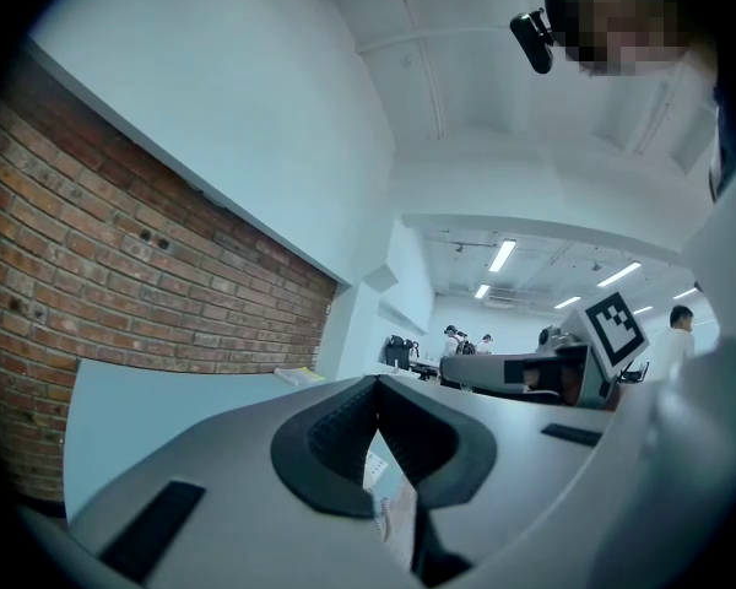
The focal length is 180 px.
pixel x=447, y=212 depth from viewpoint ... 133 centimeters
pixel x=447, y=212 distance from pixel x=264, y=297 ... 141 centimeters
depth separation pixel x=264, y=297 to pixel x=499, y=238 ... 194 centimeters
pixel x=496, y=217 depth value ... 119 centimeters
